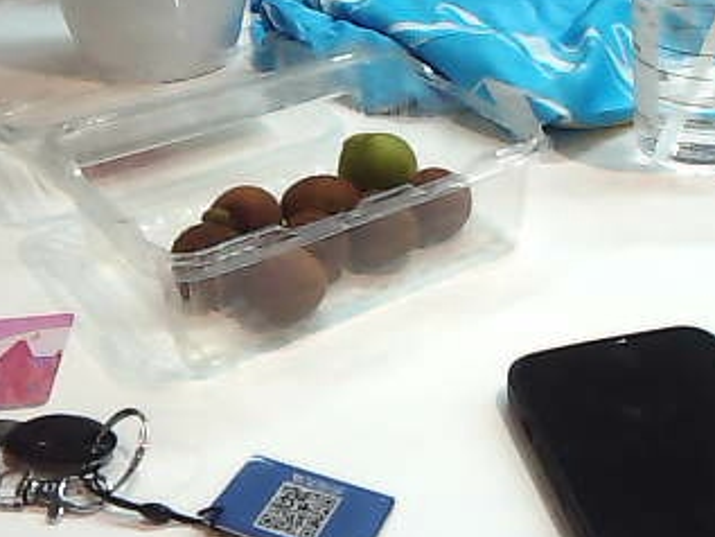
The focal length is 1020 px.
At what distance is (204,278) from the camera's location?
350 millimetres

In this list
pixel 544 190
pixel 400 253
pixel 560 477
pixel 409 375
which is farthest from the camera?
pixel 544 190

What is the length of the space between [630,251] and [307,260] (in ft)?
0.49

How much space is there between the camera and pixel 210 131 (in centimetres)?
51.4

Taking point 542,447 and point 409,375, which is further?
point 409,375

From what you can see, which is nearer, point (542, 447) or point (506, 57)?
point (542, 447)

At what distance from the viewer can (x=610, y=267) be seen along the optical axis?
1.389 feet

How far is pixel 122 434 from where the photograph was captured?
35.7 cm

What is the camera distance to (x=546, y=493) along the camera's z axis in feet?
1.05

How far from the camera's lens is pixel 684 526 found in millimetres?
292

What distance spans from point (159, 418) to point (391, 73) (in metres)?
0.26

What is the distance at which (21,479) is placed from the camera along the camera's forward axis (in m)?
0.34

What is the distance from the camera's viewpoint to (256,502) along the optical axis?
12.65 inches

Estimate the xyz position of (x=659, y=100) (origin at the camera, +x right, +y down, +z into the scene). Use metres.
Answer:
(0.144, -0.080, 0.474)

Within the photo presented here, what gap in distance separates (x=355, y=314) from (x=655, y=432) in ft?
0.43

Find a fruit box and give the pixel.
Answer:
(267, 222)

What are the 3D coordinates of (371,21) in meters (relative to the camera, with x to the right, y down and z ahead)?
(0.007, -0.144, 0.591)

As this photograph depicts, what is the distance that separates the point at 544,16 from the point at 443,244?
9.57 inches
